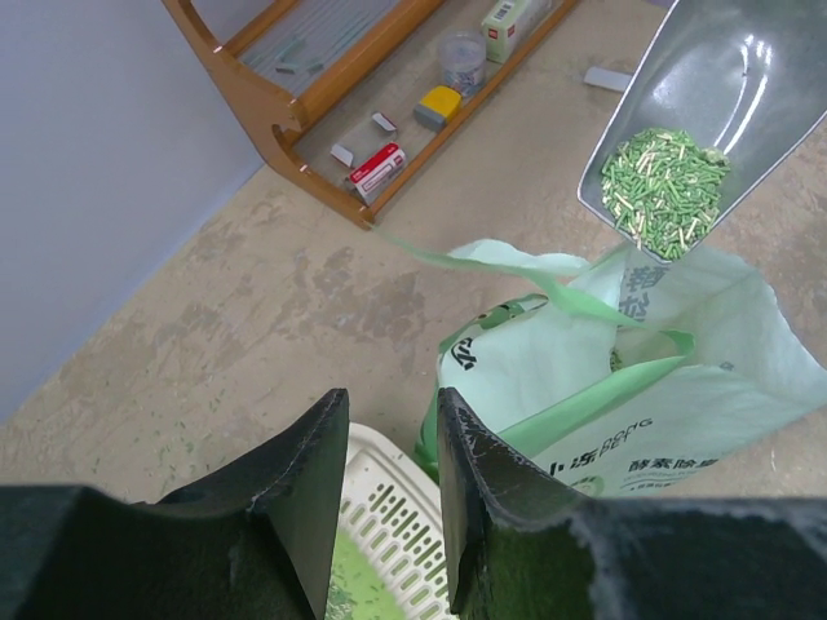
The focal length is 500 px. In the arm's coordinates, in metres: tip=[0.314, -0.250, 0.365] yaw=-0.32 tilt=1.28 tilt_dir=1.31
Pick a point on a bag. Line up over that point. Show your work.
Bag: at (629, 375)
Spot straight below the gripper: (479, 502)
Gap right in the picture ≈ 0.080 m
Gap up in the picture ≈ 0.019 m
Picture right, in the arm's axes = (cos(yaw), sin(yaw)) = (cos(-0.32), sin(-0.32)) = (0.949, -0.315)
Picture up, in the arm's axes = (-sin(yaw), cos(yaw)) = (0.315, 0.949)
Move = gap right × picture right + gap up × picture up = 0.080 × (0.949, -0.315) + 0.019 × (0.315, 0.949) = (0.082, -0.007) m
Goal = tip + move = (0.314, -0.250) + (0.082, -0.007) = (0.396, -0.257) m
Distance to move = √(0.082² + (-0.007)²) = 0.082 m
Lined up to begin with (within 0.02 m)? 0.082 ≥ 0.02, so no
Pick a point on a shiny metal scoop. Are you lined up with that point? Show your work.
Shiny metal scoop: at (730, 71)
Spot straight below the gripper: (479, 502)
Gap right in the picture ≈ 0.150 m
Gap up in the picture ≈ 0.164 m
Picture right, in the arm's axes = (cos(yaw), sin(yaw)) = (cos(-0.32), sin(-0.32)) = (0.949, -0.315)
Picture up, in the arm's axes = (-sin(yaw), cos(yaw)) = (0.315, 0.949)
Move = gap right × picture right + gap up × picture up = 0.150 × (0.949, -0.315) + 0.164 × (0.315, 0.949) = (0.194, 0.108) m
Goal = tip + move = (0.314, -0.250) + (0.194, 0.108) = (0.508, -0.142) m
Distance to move = √(0.194² + 0.108²) = 0.222 m
Lined up (within 0.02 m)? 0.222 ≥ 0.02, so no
